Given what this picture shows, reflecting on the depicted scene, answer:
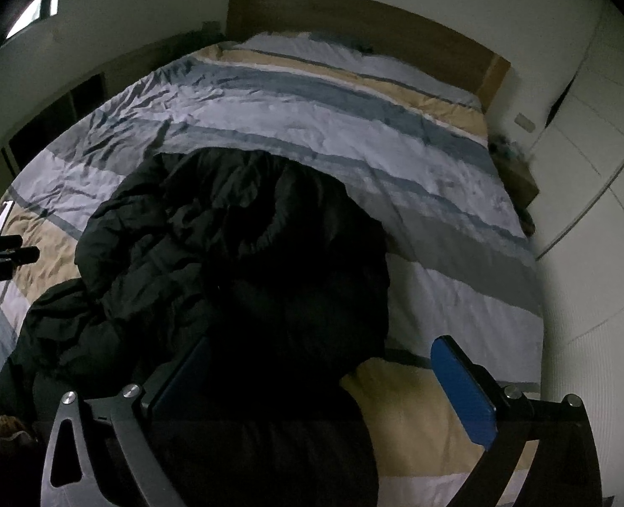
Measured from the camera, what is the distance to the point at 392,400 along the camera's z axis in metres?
0.316

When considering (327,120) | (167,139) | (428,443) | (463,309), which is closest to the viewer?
(428,443)

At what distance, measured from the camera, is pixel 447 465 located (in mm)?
258

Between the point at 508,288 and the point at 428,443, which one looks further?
the point at 508,288

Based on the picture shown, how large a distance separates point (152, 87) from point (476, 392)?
1280mm

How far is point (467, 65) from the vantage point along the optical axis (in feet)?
3.432

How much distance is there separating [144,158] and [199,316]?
51.9cm

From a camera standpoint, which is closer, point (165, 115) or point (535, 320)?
point (535, 320)

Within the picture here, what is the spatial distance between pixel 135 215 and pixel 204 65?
1.162 m

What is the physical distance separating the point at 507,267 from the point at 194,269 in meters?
0.682

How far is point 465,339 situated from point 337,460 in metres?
0.312

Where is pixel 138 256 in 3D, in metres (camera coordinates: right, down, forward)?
(-0.240, 0.002, 0.297)

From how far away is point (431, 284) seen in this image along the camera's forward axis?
1.456 feet

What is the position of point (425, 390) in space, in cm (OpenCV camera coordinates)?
(17.5, 21.0, 33.0)

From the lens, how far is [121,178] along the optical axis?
1.565 feet

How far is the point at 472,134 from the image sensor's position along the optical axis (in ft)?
3.320

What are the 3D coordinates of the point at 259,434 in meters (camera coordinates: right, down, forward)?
(-0.061, 0.201, 0.233)

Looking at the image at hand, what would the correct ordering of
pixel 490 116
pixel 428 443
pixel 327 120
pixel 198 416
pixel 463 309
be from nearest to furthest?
pixel 198 416, pixel 428 443, pixel 463 309, pixel 327 120, pixel 490 116

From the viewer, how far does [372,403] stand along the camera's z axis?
311mm

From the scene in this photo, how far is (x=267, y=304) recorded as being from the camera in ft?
0.916

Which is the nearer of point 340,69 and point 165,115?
point 165,115

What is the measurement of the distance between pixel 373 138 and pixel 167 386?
80.8cm

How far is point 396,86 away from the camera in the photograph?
1057 mm
